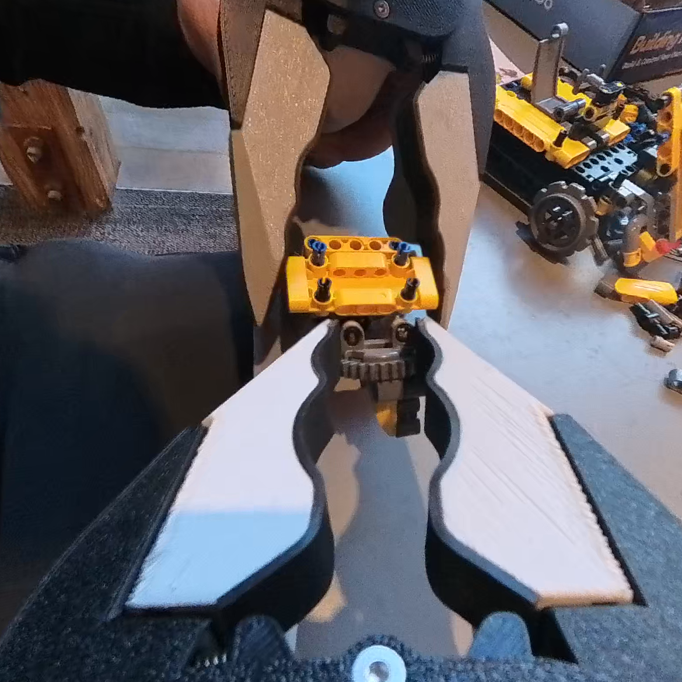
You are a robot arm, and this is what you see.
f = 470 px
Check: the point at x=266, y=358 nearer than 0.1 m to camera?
No.

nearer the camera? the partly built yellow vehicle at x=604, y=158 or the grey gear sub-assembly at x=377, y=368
grey gear sub-assembly

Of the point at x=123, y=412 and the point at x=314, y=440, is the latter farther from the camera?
No.

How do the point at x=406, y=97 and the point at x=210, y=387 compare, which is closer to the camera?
point at x=406, y=97

